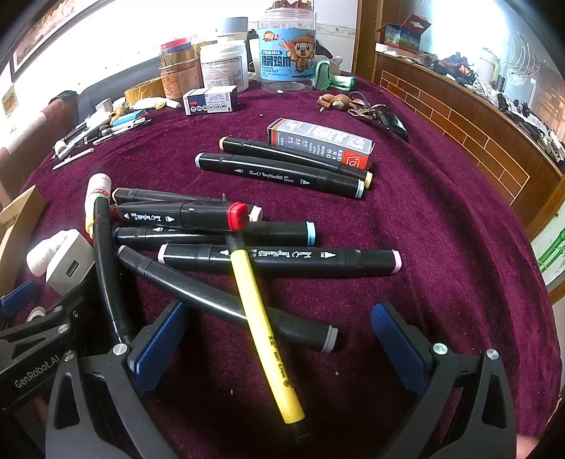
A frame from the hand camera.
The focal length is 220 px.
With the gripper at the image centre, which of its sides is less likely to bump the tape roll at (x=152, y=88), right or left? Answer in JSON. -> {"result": "right"}
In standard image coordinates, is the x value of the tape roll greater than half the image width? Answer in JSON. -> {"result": "no"}
